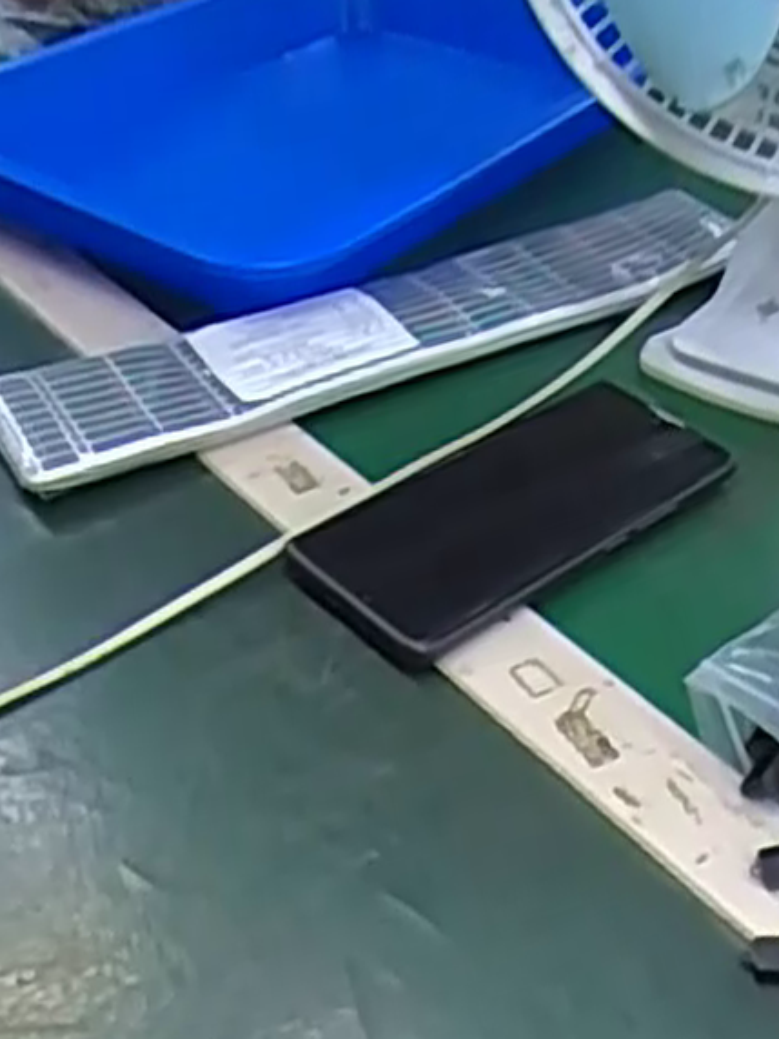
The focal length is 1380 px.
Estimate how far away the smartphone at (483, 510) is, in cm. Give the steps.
Edge pixels: (338, 618), (663, 413)
Actual size parallel to the image plane ≈ 14.1 cm
Size in the image = sqrt((663 - 338)^2 + (618 - 413)^2) = 384 px
Depth = focal length * actual size / size in the image = 1380 * 14.1 / 384 = 50.7 cm
